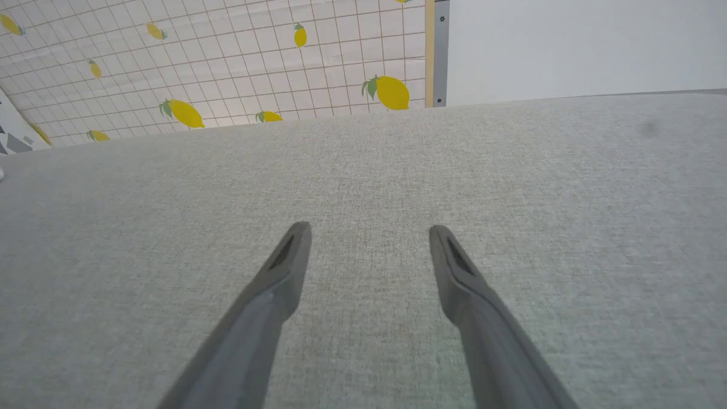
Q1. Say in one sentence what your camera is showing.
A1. My open gripper is over a bare grey surface, with a lemon-patterned white panel and a plain white area behind it.

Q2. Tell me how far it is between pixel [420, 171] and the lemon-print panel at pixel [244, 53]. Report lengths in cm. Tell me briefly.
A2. The distance separating pixel [420, 171] and the lemon-print panel at pixel [244, 53] is roughly 72.0 cm.

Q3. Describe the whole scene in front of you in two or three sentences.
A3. A flat, speckled grey surface fills most of the view, with nothing lying between my two dark gripper fingers. Along the back is a white panel with a grid of lines and yellow lemons, ending at a tan and grey upright strip. To the right of that strip, the background is plain white.

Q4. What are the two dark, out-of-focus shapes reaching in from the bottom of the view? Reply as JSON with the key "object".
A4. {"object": "gripper fingers"}

